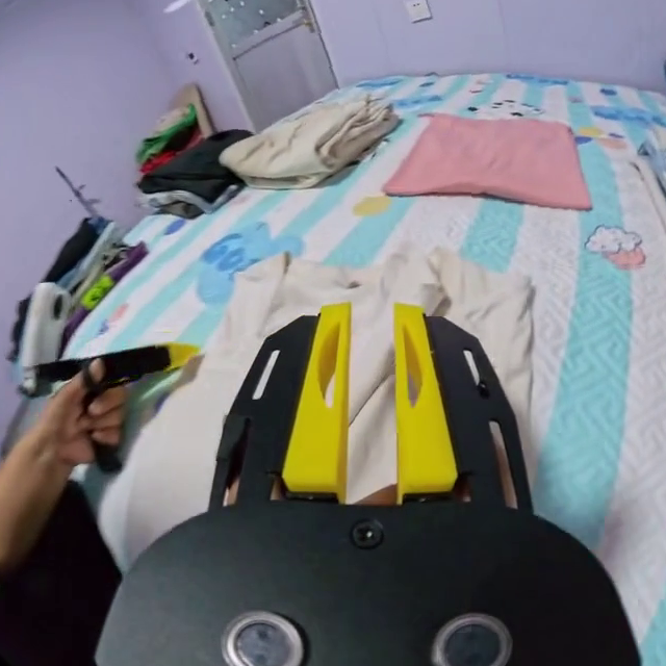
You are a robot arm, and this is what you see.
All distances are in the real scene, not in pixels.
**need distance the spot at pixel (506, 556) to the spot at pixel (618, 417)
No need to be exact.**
approximately 22 cm

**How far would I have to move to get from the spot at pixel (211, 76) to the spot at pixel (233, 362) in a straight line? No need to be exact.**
approximately 252 cm

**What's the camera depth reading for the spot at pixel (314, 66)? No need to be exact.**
approximately 125 cm

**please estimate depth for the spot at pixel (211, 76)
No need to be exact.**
approximately 165 cm

